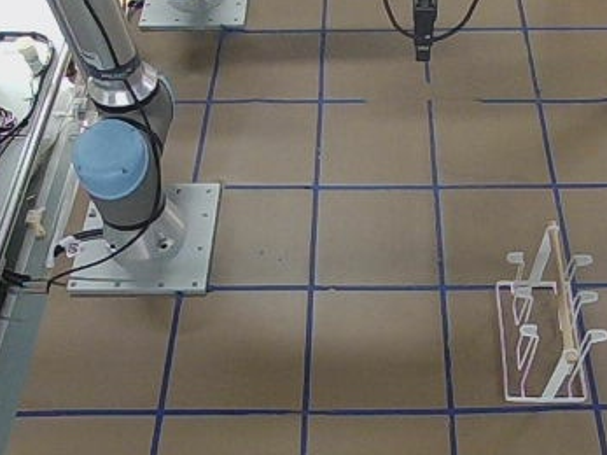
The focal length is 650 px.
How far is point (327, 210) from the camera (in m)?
1.270
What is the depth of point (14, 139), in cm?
225.7
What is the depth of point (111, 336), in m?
1.130
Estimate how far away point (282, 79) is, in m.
1.448
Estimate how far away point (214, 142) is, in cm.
135.4
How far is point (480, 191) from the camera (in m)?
1.289
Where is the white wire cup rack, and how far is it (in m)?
(544, 349), 1.115 m
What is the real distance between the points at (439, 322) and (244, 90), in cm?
72.0
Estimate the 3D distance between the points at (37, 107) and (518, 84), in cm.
178.4
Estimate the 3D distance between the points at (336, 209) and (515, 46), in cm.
62.6
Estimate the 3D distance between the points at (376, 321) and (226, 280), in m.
0.290
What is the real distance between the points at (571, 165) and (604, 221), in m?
0.151
